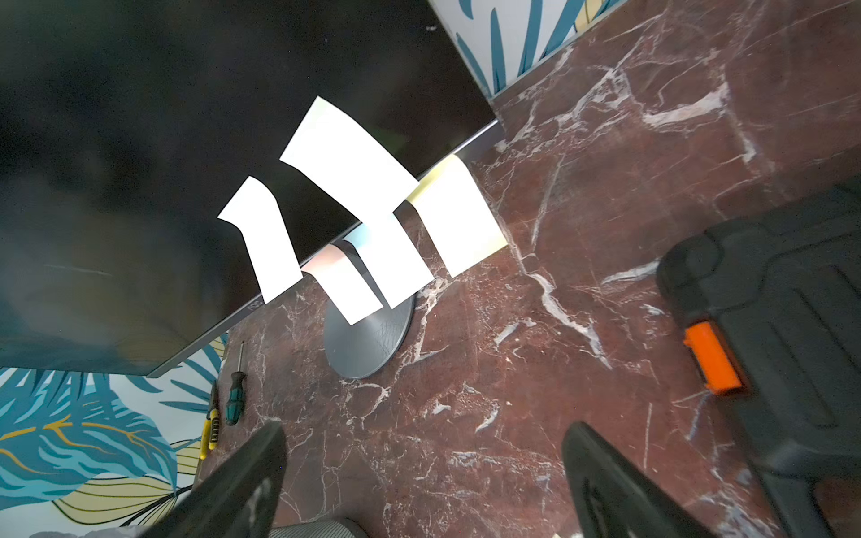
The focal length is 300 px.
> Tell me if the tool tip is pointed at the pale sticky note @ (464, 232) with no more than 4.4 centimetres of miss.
Yes.
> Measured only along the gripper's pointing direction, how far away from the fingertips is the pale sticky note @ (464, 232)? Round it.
Approximately 15 centimetres.
